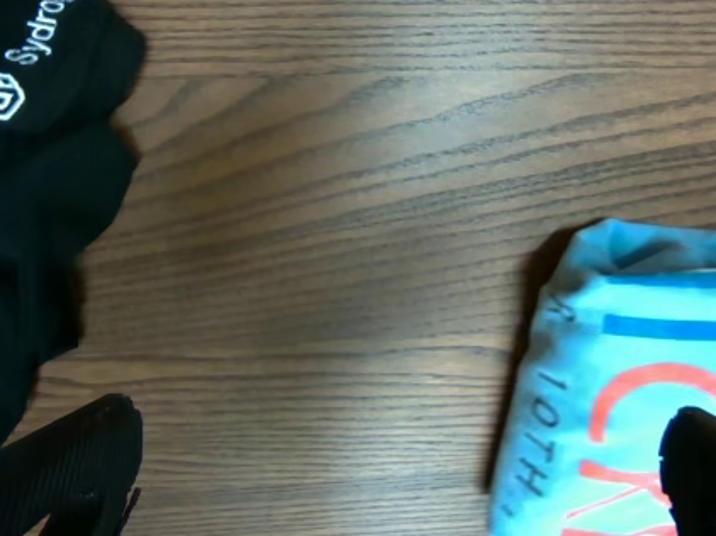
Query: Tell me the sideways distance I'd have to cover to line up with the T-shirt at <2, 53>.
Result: left: 13.7 centimetres
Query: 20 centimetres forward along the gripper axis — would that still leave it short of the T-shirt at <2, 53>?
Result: no
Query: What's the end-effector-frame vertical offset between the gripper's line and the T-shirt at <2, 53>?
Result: up: 4.5 centimetres
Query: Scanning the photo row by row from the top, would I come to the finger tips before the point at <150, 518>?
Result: yes
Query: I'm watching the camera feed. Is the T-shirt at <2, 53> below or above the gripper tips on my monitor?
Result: above
